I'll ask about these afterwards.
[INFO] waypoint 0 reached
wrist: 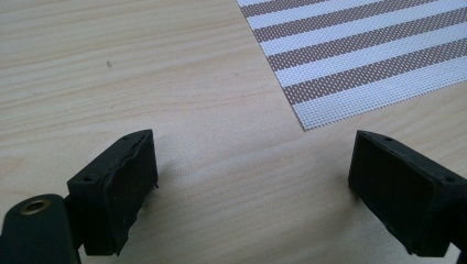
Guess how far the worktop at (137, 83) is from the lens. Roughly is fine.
125 mm
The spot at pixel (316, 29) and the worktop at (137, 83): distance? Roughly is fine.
109 mm
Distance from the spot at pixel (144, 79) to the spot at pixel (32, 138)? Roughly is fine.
58 mm
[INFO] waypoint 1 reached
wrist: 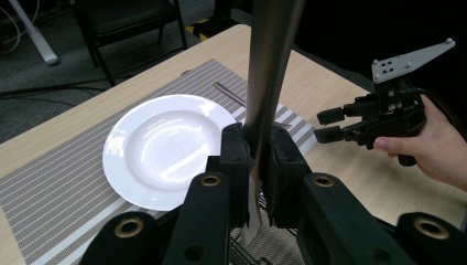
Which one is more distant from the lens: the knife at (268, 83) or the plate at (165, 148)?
The plate
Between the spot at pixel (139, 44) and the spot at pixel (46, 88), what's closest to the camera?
The spot at pixel (46, 88)
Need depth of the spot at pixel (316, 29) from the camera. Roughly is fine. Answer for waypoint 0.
143 mm
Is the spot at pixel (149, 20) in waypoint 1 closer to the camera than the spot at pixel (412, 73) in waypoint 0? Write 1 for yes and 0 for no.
0
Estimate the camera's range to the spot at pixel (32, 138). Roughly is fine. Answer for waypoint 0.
110 mm
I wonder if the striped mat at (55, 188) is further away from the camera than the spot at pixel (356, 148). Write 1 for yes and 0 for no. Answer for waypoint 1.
0
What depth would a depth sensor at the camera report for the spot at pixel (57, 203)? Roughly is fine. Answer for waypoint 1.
339 mm
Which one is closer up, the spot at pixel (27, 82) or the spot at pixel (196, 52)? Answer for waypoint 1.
The spot at pixel (196, 52)
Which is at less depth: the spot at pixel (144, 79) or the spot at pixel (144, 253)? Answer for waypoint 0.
The spot at pixel (144, 253)
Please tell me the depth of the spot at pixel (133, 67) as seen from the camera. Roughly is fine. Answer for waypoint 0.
130 mm
